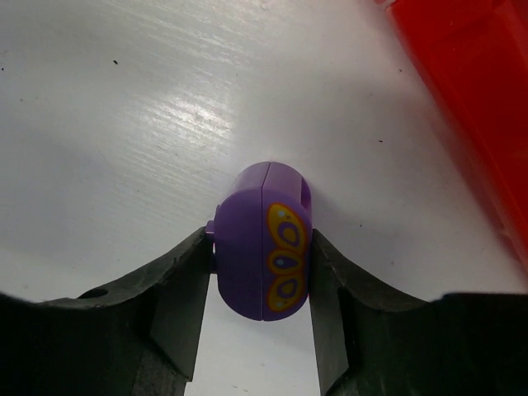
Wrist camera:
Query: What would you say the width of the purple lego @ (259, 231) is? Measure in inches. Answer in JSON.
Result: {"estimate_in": 1.5}
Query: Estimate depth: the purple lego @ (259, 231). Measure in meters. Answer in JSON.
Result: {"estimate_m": 0.124}
